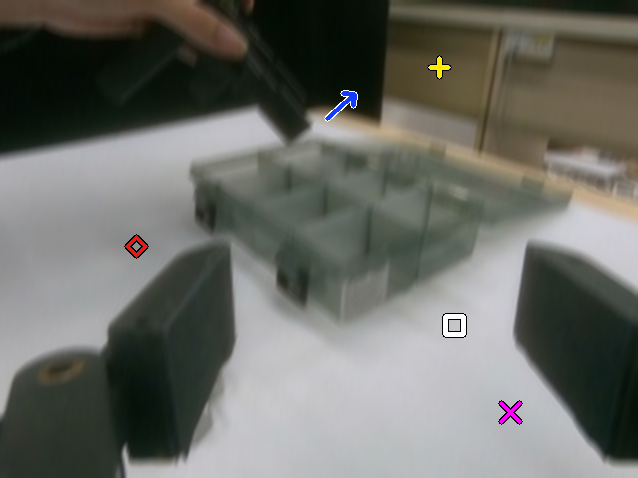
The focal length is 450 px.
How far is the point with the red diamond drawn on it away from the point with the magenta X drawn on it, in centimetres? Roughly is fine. About 27 cm.
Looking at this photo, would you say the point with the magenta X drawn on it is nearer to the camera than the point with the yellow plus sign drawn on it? Yes.
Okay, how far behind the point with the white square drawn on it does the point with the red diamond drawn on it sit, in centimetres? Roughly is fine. About 7 cm.
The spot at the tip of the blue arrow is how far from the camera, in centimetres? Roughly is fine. About 151 cm.
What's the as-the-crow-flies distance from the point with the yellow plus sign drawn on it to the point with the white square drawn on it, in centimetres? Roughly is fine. About 177 cm.
